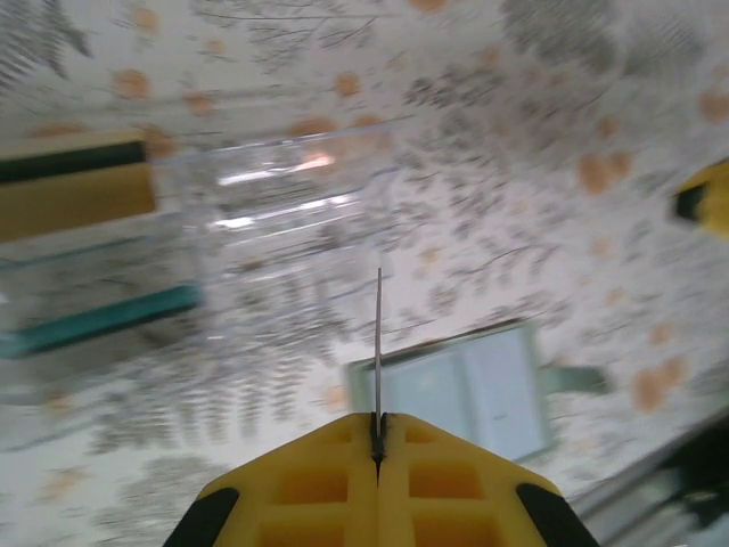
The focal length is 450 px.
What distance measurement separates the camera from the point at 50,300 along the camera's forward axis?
0.233 meters

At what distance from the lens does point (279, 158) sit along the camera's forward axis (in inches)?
11.47

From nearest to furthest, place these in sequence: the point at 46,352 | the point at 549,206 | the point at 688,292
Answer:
the point at 46,352, the point at 549,206, the point at 688,292

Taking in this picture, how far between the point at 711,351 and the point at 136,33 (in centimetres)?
56.2

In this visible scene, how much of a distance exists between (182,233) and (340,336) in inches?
4.60

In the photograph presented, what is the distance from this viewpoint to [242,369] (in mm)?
267

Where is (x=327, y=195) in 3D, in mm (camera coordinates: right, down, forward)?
(-28, -53, 302)

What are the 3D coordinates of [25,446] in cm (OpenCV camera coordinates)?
(-17.4, 8.7, 22.3)

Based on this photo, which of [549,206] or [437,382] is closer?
[437,382]

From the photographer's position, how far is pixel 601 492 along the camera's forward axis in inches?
14.37

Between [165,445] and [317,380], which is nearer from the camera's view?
[165,445]

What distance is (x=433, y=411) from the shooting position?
0.995 ft

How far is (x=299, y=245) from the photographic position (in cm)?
29.0

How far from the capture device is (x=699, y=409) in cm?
42.5

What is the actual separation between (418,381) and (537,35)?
325 mm

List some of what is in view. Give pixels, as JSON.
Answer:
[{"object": "clear tray", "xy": [273, 201]}]

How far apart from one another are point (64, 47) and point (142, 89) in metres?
0.044

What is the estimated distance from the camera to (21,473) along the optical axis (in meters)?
0.221
